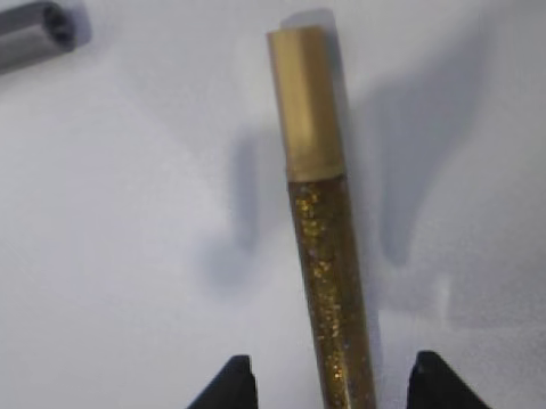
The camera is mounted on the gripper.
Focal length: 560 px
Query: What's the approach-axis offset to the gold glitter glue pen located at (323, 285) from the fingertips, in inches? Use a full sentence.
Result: The forward offset of the gold glitter glue pen located at (323, 285) from the gripper's fingertips along the tool axis is 0.9 inches.
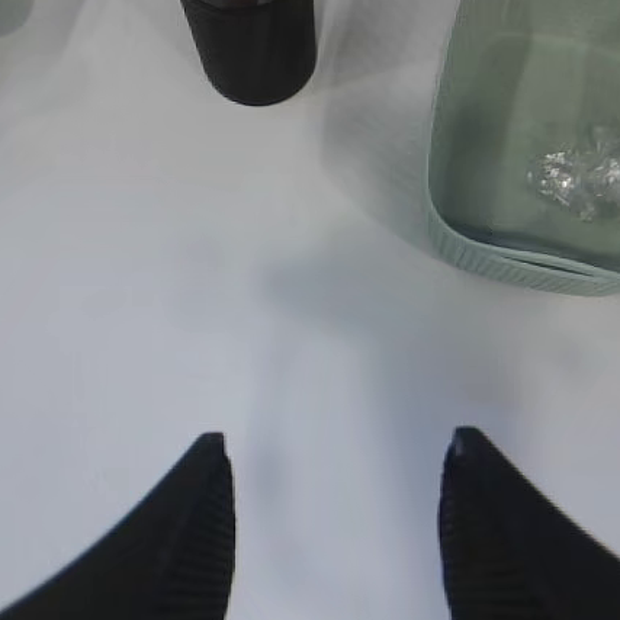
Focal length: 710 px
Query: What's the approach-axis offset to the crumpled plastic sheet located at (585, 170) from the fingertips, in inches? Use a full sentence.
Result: The forward offset of the crumpled plastic sheet located at (585, 170) from the gripper's fingertips along the tool axis is 13.7 inches.
